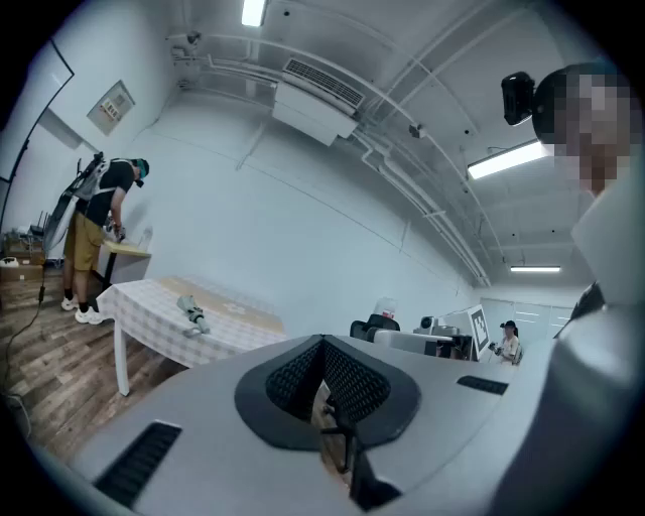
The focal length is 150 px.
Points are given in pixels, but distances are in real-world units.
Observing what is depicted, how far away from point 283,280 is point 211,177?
147.1 cm

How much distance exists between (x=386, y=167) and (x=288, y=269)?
1.728m

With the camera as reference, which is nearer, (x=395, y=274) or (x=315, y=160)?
(x=315, y=160)

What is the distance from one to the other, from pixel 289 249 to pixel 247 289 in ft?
2.103

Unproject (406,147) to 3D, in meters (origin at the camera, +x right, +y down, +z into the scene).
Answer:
(1.106, -1.461, 1.587)

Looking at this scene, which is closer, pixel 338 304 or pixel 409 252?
pixel 338 304

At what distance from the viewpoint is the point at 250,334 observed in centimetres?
76.3

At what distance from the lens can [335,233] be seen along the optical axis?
1.874m

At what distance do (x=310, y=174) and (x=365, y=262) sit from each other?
1.358 meters

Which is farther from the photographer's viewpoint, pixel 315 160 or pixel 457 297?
pixel 457 297

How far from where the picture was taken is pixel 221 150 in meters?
1.419

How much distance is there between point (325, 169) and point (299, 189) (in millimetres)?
489

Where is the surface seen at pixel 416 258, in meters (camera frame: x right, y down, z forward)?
(1.626, -0.001, 2.380)

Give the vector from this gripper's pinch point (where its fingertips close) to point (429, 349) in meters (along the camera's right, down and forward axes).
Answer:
(0.106, 0.043, 0.017)

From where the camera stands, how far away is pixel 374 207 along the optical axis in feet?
6.912

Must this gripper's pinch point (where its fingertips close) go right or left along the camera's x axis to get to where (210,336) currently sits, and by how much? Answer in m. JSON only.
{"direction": "left", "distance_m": 0.511}

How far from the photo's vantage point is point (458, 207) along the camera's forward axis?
208.5 centimetres

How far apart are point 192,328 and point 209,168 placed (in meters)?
1.777

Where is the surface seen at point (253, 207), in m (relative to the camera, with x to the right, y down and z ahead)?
(-0.766, -0.574, 1.561)

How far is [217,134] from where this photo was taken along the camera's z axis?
138.4 centimetres

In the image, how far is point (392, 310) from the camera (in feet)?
6.133

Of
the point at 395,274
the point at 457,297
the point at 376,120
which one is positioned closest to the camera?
the point at 376,120

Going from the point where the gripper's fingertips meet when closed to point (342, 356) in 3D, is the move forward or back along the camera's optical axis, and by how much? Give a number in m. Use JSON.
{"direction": "back", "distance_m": 0.038}

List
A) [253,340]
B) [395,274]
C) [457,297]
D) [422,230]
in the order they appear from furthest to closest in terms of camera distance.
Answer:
[457,297] → [422,230] → [395,274] → [253,340]

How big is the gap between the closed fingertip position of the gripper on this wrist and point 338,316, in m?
1.897

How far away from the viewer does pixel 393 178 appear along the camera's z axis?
171.7cm

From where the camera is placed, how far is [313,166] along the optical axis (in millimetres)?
1815
